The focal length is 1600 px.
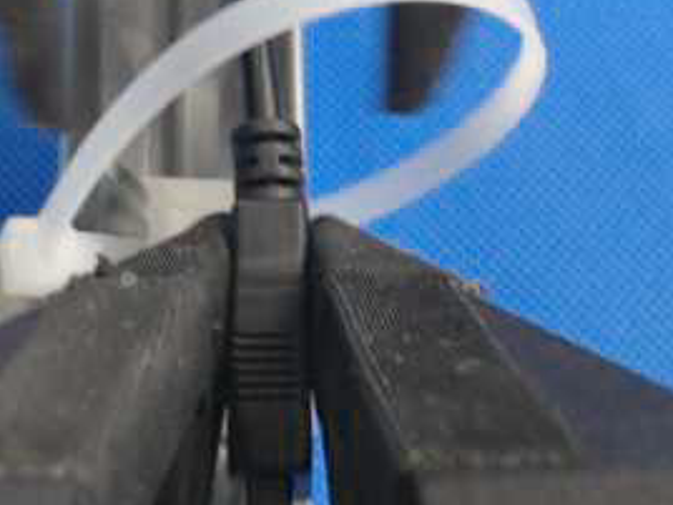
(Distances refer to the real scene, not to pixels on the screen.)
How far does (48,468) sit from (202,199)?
4.23 inches

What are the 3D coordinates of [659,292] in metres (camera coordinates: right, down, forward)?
(0.043, 0.005, 0.217)

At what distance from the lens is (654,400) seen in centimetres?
8.7

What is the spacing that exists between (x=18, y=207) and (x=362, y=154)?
1.88 inches

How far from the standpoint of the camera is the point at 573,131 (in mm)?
227

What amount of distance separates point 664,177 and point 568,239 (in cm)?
1.8

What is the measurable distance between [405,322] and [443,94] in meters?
0.12

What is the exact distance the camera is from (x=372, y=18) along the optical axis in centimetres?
23.2

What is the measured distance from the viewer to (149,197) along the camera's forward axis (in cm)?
18.0

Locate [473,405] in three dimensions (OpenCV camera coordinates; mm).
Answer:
(7, 8, 87)

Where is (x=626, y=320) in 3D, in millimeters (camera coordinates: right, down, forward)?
(38, 9, 214)

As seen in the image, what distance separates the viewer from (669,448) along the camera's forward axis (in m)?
0.08

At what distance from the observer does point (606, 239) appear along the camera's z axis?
0.22 metres

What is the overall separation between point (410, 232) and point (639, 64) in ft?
0.15

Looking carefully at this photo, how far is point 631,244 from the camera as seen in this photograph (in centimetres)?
22.0

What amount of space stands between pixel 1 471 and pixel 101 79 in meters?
0.12

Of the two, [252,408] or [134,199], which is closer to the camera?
[252,408]

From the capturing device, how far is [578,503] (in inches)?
2.85

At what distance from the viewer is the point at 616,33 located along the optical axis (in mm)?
234
